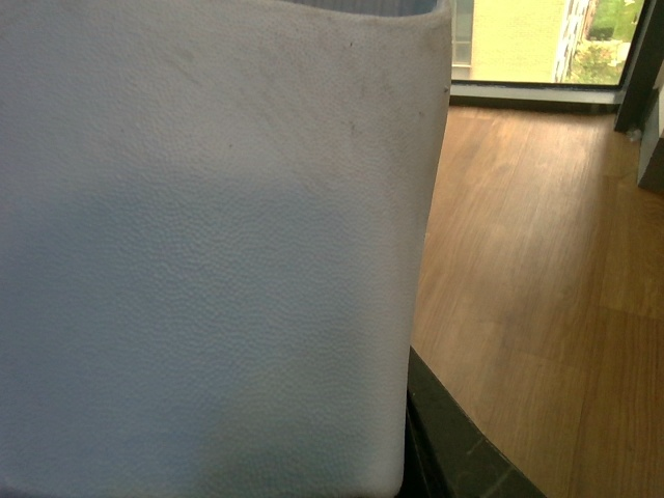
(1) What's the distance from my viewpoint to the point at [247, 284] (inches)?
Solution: 2.5 inches
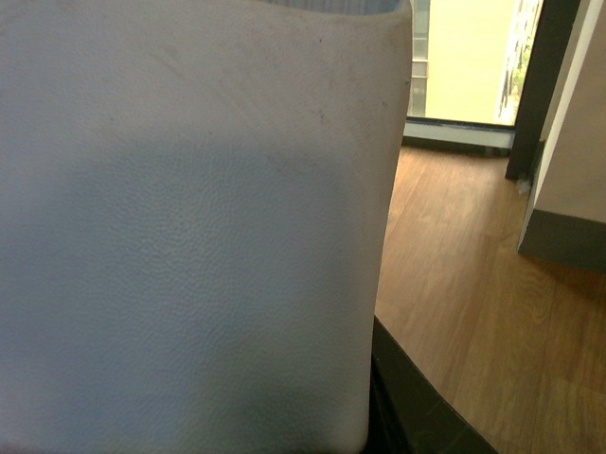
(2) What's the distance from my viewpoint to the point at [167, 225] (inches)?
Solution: 2.4 inches
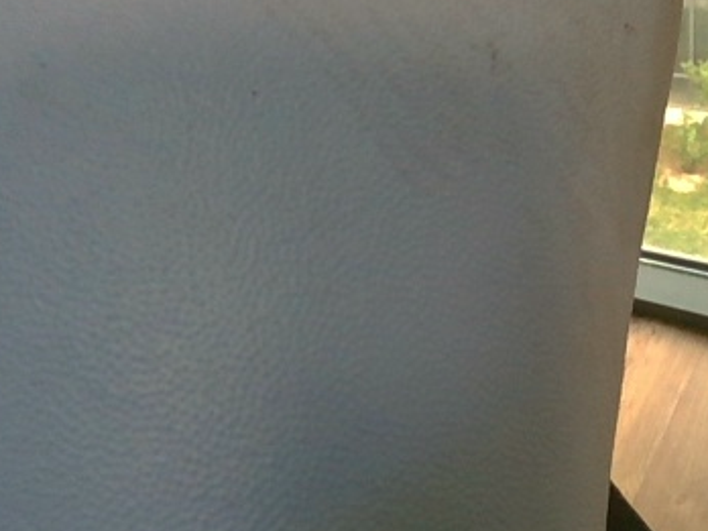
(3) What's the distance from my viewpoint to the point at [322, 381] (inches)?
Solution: 2.5 inches
